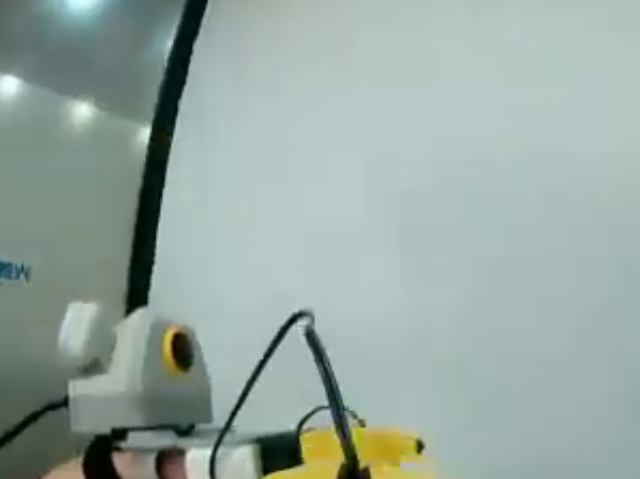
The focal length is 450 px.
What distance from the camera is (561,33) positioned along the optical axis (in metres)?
0.634

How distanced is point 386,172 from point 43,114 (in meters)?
0.849

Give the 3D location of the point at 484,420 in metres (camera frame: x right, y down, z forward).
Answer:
(0.245, 0.273, 0.612)

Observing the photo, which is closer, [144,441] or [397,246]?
[144,441]

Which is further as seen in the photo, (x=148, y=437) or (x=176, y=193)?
(x=176, y=193)

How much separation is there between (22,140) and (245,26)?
655 mm

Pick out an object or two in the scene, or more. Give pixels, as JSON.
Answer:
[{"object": "wire", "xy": [330, 388]}]

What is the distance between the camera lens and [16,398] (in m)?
0.872

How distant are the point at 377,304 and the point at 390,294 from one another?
3.0 cm

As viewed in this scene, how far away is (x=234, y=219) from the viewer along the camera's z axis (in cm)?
100.8

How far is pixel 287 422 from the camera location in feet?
2.706

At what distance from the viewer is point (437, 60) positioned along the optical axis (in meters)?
0.771

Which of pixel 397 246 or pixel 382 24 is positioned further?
pixel 382 24

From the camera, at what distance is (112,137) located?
1.121 meters

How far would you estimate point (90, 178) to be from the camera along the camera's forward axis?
1.074 metres

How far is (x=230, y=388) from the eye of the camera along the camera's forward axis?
0.932 meters

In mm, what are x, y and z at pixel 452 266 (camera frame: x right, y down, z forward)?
(208, 42, 691)

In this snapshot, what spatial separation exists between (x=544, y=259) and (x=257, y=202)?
0.600 m
